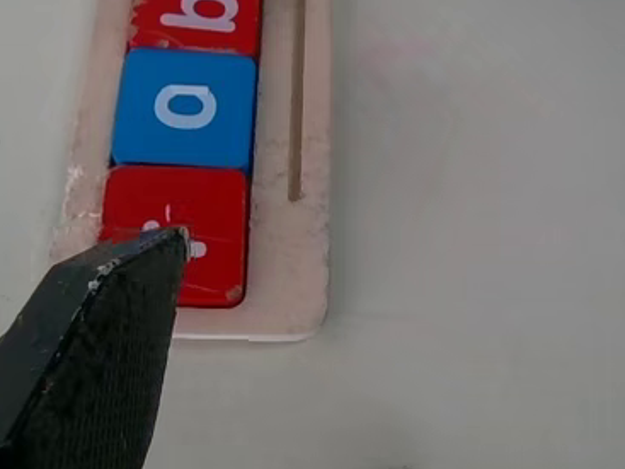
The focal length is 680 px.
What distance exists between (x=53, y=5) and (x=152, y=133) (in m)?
0.057

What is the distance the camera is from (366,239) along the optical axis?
161 mm

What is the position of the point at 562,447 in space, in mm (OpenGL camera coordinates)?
(53, -45, -142)

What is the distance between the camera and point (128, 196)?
149 mm

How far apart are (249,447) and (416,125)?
88mm

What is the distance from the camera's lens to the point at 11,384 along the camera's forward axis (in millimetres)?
64

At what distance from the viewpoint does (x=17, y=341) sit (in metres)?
0.068

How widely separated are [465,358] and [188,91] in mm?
89

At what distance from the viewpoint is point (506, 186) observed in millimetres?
168

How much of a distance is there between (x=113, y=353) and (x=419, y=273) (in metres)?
0.095

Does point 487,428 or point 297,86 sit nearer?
point 487,428

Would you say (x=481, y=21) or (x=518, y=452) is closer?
(x=518, y=452)

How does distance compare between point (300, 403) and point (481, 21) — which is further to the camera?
point (481, 21)

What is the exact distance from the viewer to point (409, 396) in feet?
0.483

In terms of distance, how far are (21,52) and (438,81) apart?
4.28 inches

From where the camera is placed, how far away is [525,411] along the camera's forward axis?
146 millimetres

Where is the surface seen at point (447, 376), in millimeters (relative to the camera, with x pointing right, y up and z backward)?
(30, -31, -149)

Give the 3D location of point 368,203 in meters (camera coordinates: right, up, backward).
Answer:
(0.014, 0.008, -0.164)

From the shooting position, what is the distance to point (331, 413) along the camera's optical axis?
145 millimetres

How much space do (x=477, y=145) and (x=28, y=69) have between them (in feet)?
0.382

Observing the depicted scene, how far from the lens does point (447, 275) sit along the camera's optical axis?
158 millimetres
